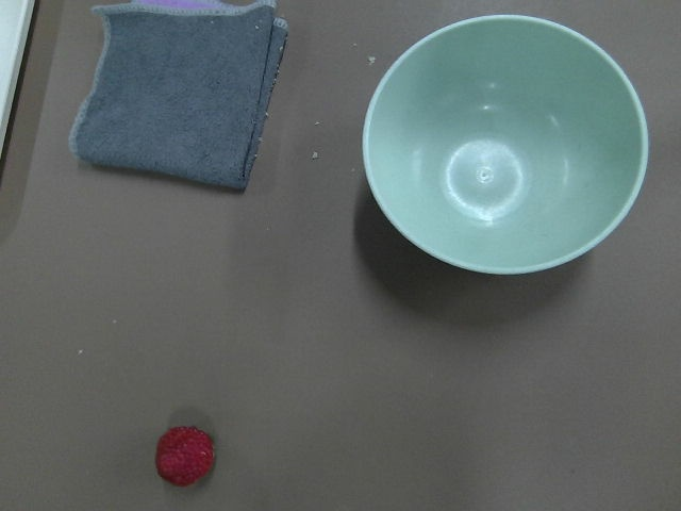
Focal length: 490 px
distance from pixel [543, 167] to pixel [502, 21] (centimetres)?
8 centimetres.
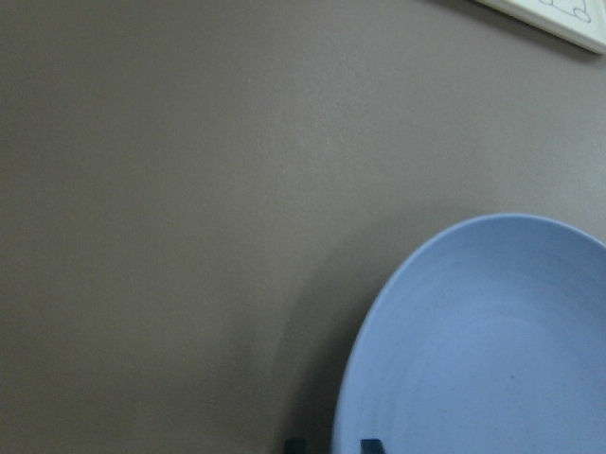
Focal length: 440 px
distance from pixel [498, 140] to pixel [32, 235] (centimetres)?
25 centimetres.
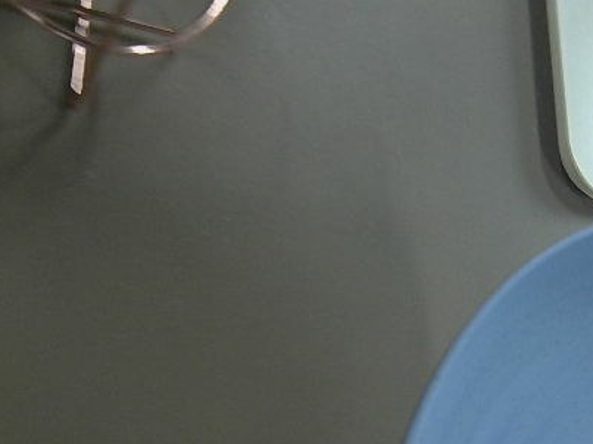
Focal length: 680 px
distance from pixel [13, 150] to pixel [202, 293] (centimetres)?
9 centimetres.
